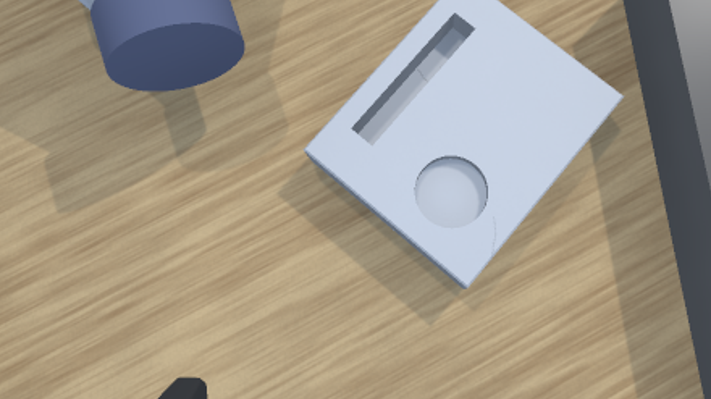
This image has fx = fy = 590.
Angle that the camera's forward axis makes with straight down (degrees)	11
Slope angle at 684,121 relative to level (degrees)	90
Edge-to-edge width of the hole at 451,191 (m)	0.018
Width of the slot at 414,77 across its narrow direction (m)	0.007
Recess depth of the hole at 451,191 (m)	0.003
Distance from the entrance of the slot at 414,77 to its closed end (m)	0.009
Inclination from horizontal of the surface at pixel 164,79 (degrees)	90
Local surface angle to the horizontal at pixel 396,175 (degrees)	0
